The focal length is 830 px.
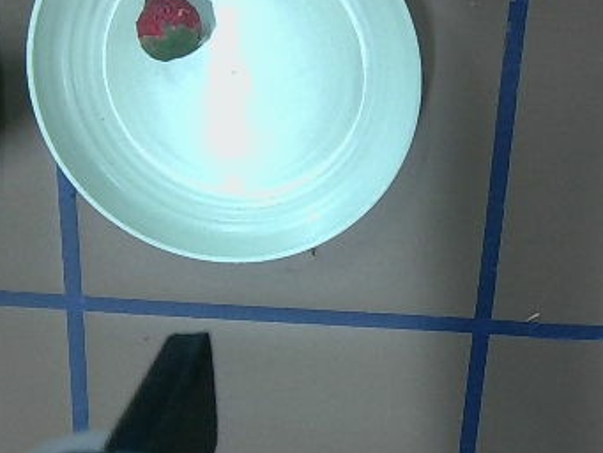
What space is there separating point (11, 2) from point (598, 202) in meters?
0.33

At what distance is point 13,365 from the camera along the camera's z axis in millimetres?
530

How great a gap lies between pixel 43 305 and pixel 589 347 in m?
0.32

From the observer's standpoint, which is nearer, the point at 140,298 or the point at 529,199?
the point at 529,199

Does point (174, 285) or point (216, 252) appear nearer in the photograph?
point (216, 252)

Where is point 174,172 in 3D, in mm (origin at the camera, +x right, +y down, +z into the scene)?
(-68, -30, 459)

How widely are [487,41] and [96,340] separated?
288 millimetres

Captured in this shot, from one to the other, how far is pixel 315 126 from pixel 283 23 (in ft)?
0.19

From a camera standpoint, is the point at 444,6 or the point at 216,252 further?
the point at 216,252

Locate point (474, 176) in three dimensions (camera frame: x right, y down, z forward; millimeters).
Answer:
(95, -27, 450)

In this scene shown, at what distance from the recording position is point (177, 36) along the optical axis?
40.5 centimetres

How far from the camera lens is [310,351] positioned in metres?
0.51

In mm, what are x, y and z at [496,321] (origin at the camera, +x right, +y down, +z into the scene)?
(114, 56, 484)

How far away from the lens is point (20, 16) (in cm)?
44.3

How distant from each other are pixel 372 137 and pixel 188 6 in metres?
0.11

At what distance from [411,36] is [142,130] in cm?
15.4

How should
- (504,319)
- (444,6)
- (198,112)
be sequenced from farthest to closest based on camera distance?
(504,319) > (198,112) > (444,6)

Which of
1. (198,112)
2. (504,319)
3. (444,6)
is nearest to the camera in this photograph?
(444,6)

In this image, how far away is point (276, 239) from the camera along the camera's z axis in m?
0.45

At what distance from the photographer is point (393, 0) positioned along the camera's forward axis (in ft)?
1.29

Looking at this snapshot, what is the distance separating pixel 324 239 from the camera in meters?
0.44

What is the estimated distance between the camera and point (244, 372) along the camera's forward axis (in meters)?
0.52

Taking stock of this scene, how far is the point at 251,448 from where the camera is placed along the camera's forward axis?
1.764 ft
